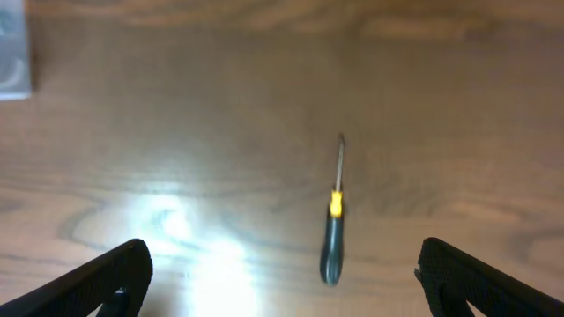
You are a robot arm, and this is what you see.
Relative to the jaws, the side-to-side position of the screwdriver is 2.0 inches to the right.
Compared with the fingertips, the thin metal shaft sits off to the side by 2.4 inches to the right.
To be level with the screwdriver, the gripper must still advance 5.9 inches.
